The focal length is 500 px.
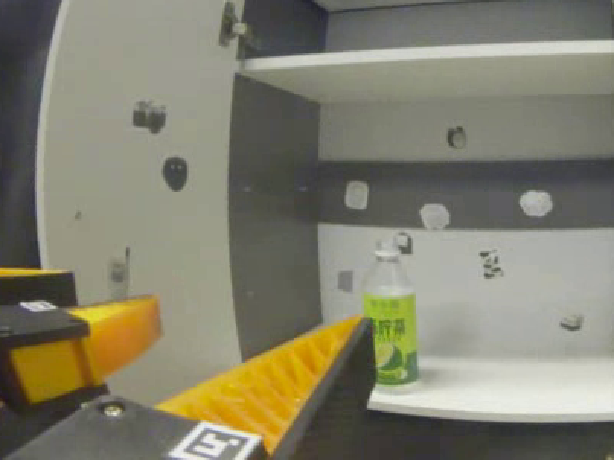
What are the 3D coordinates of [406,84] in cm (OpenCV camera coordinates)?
(13.1, -22.4, 62.6)

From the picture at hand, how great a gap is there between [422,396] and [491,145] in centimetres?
44.3

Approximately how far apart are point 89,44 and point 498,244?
2.120ft

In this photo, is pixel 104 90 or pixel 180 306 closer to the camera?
pixel 104 90

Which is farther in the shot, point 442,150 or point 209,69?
point 442,150

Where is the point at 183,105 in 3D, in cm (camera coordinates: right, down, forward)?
(-14.0, -14.0, 50.6)

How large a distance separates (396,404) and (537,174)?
44.1cm

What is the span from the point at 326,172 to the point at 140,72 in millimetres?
448

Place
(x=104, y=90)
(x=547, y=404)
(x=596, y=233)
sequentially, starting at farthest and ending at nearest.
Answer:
1. (x=596, y=233)
2. (x=547, y=404)
3. (x=104, y=90)

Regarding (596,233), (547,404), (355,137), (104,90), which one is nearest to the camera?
(104,90)

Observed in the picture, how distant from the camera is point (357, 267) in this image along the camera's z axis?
2.785 feet

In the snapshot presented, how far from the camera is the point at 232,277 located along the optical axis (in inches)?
25.06

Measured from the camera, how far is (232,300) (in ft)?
2.037

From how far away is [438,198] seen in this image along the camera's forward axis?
2.514 ft

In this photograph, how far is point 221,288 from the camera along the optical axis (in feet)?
1.970

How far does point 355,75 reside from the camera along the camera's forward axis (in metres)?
0.584

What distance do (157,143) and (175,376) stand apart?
0.278 metres

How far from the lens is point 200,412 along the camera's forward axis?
11.4 centimetres

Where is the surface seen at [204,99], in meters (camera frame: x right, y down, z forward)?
(-0.123, -0.157, 0.538)

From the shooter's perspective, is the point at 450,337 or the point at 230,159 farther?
the point at 450,337

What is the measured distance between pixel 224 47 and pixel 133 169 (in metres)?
0.211

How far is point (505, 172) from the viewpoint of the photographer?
0.708m

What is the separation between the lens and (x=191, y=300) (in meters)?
0.549
